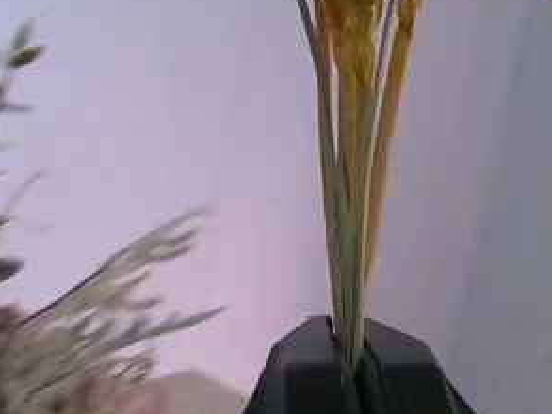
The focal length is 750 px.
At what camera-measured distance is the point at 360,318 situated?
8.5cm

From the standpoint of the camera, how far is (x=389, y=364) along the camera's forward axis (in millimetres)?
76

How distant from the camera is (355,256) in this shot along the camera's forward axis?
0.09 metres

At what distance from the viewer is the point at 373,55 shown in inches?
3.42

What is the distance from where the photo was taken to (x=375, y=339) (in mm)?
82
